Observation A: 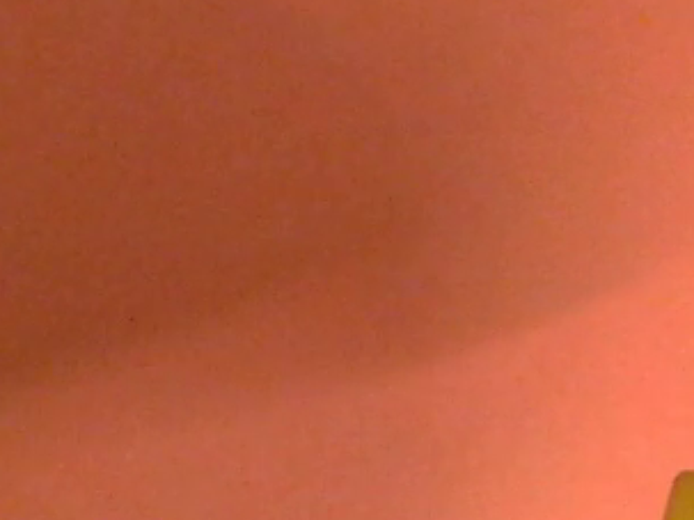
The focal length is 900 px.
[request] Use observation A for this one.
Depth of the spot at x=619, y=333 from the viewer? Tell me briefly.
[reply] The depth at the spot at x=619, y=333 is 4.8 inches.
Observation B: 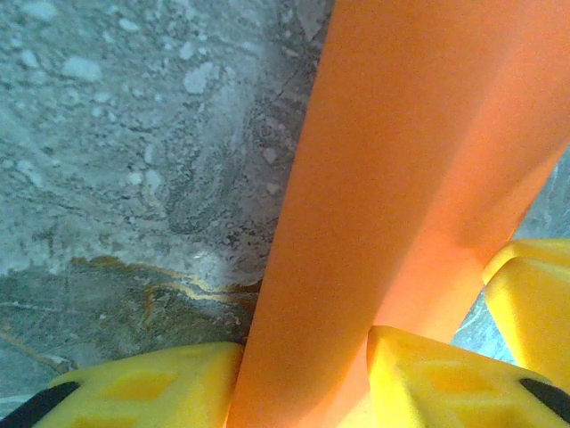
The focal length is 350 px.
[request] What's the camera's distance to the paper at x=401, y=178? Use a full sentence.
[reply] The paper at x=401, y=178 appears at a camera distance of 2.8 inches.
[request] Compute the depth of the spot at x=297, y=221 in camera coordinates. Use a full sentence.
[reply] Judging by eye, the spot at x=297, y=221 is 2.7 inches from the camera.
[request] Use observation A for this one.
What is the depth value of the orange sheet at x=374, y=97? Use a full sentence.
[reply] In camera coordinates, the orange sheet at x=374, y=97 has a depth of 3.9 inches.
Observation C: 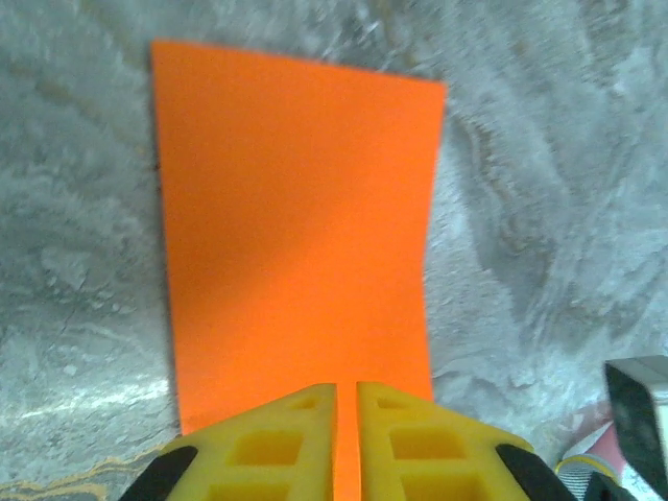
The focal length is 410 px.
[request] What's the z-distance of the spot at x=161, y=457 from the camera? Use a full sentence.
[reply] Looking through the camera, the spot at x=161, y=457 is about 2.4 inches away.
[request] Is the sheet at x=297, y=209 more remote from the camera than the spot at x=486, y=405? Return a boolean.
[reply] false
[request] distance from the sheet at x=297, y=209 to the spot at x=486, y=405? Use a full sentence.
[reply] The real-world distance between the sheet at x=297, y=209 and the spot at x=486, y=405 is approximately 7.4 inches.
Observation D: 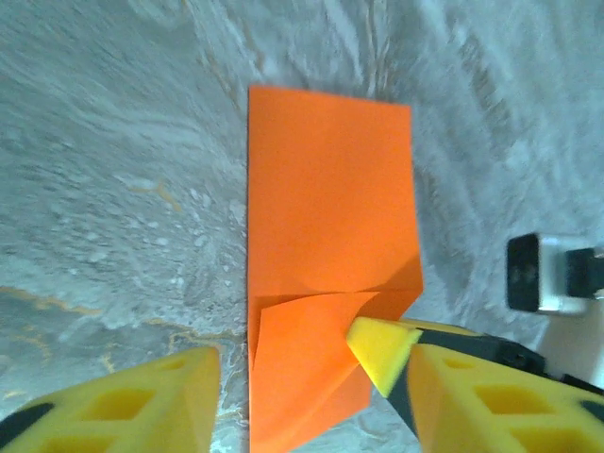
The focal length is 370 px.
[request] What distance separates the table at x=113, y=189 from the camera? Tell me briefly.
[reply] The table at x=113, y=189 sits 5.1 inches from the camera.
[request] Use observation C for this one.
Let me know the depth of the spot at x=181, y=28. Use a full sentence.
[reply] From where the picture was taken, the spot at x=181, y=28 is about 3.5 inches away.
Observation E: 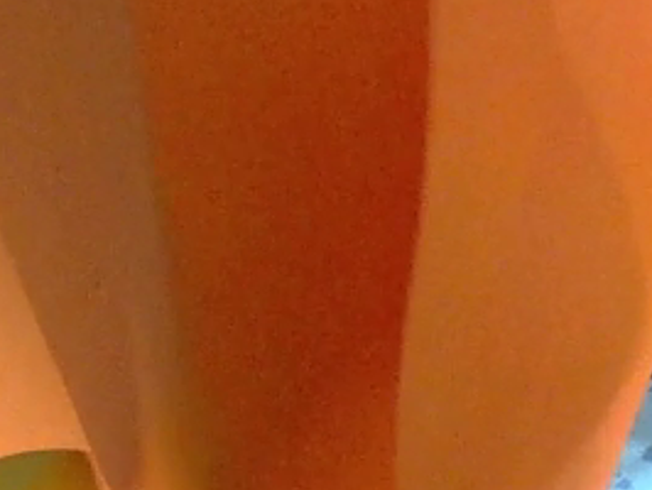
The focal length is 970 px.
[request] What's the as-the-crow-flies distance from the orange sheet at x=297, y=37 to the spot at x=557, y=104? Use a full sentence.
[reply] The distance of the orange sheet at x=297, y=37 from the spot at x=557, y=104 is about 1.0 inches.
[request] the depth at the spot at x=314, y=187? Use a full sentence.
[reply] The distance from the camera to the spot at x=314, y=187 is 2.9 inches.
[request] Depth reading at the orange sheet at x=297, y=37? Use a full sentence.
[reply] Measured from the camera, the orange sheet at x=297, y=37 is 2.7 inches away.
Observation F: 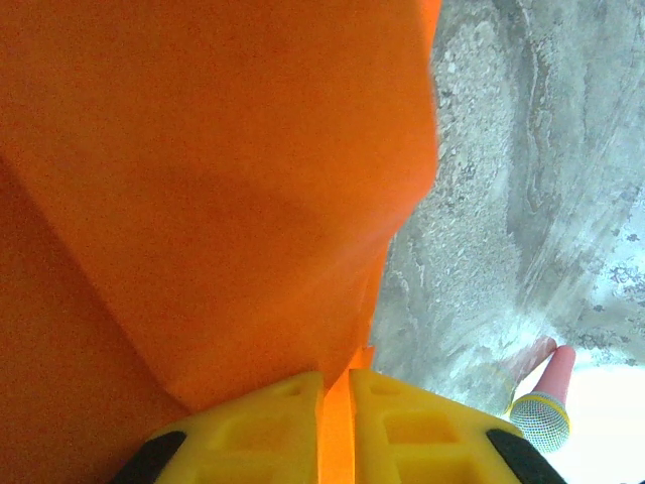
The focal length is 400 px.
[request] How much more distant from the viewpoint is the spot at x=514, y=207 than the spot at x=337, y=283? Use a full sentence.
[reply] The depth gap between the spot at x=337, y=283 and the farther spot at x=514, y=207 is 2.8 inches.
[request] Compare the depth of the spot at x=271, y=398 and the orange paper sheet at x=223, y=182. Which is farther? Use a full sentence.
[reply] Comparing the spot at x=271, y=398 with the orange paper sheet at x=223, y=182, the object at greater depth is the spot at x=271, y=398.
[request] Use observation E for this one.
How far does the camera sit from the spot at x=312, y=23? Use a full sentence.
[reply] The spot at x=312, y=23 has a depth from the camera of 2.7 inches.
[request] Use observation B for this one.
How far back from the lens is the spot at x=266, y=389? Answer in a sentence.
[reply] The distance from the camera to the spot at x=266, y=389 comes out to 3.3 inches.
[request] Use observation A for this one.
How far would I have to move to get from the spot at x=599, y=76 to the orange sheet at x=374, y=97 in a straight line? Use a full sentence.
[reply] The orange sheet at x=374, y=97 lies at a distance from the spot at x=599, y=76 of about 1.1 inches.
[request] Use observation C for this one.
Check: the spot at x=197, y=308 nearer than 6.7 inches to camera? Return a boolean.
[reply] true
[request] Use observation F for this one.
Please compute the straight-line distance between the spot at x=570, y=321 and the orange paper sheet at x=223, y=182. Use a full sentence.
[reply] Taking depth into account, the spot at x=570, y=321 and the orange paper sheet at x=223, y=182 are 21.6 inches apart.
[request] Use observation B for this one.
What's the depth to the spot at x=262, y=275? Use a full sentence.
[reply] The estimated depth of the spot at x=262, y=275 from the camera is 3.1 inches.
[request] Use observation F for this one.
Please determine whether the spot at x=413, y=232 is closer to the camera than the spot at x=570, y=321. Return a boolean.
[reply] true
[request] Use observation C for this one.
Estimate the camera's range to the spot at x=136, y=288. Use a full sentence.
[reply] The distance from the camera to the spot at x=136, y=288 is 3.9 inches.
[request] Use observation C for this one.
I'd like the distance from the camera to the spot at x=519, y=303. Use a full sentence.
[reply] The spot at x=519, y=303 lies at roughly 8.9 inches from the camera.
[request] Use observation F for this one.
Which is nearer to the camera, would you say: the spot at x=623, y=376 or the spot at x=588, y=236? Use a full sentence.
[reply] Between the spot at x=588, y=236 and the spot at x=623, y=376, the nearer to the camera turns out to be the spot at x=588, y=236.
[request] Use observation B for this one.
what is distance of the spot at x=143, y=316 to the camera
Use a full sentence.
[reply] The range from the camera to the spot at x=143, y=316 is 2.9 inches.
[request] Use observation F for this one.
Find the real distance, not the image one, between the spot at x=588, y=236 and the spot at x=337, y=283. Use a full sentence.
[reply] The distance of the spot at x=588, y=236 from the spot at x=337, y=283 is about 12.7 inches.
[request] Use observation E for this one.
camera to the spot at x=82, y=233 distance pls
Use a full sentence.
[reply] The range from the camera to the spot at x=82, y=233 is 3.1 inches.
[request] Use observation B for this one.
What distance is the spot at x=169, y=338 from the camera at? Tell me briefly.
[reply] The spot at x=169, y=338 sits 3.1 inches from the camera.
